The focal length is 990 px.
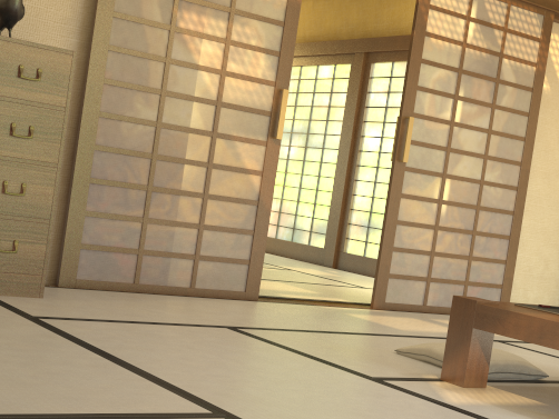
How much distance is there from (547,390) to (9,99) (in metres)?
2.69

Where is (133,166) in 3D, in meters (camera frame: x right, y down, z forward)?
(-0.81, -0.24, 5.43)

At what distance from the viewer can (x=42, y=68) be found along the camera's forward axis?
4.56 meters

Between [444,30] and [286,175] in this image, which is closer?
[444,30]

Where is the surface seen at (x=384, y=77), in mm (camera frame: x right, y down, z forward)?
(1041, -1317, 9914)

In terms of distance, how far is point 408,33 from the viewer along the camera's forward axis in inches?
382

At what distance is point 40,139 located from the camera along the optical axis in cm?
458

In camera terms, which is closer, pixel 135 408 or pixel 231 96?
pixel 135 408

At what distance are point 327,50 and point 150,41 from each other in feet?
17.5

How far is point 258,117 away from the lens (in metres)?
5.89

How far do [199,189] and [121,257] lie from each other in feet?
2.03

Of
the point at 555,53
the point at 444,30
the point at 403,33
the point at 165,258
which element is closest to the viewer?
the point at 165,258

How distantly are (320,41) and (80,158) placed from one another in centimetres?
586

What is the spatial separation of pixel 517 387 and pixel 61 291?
7.53 ft

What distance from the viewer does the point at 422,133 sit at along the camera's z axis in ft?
21.9

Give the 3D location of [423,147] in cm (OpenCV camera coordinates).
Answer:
(96, -42, 670)

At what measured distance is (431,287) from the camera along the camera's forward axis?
6.87 meters

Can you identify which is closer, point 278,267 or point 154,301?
point 154,301

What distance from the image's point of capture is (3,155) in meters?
4.49

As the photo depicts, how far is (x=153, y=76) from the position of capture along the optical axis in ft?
17.9

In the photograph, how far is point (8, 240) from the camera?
454 cm

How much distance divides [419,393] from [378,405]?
1.24ft

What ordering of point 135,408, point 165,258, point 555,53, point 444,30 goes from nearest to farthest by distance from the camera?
1. point 135,408
2. point 165,258
3. point 444,30
4. point 555,53
